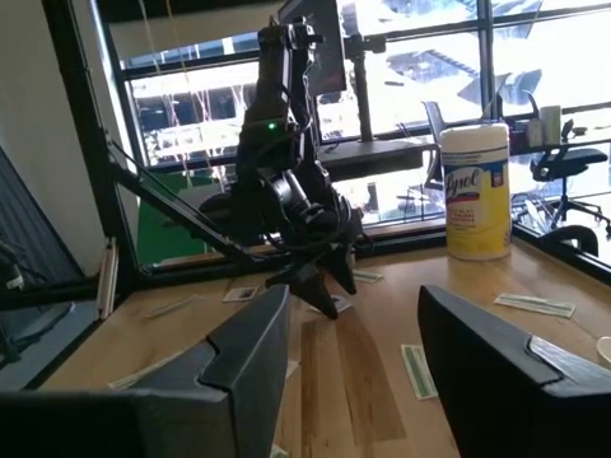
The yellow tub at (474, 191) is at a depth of 2 feet.
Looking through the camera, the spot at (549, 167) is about 9 feet away.
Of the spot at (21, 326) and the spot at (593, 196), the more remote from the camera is the spot at (593, 196).
